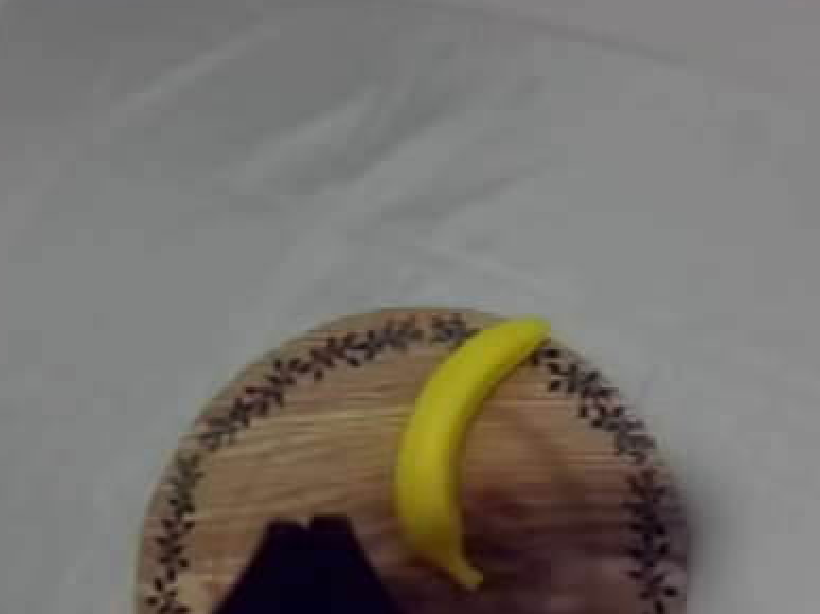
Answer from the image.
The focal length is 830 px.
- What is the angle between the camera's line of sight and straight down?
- 29 degrees
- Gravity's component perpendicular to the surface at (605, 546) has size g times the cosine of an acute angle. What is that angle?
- 11 degrees
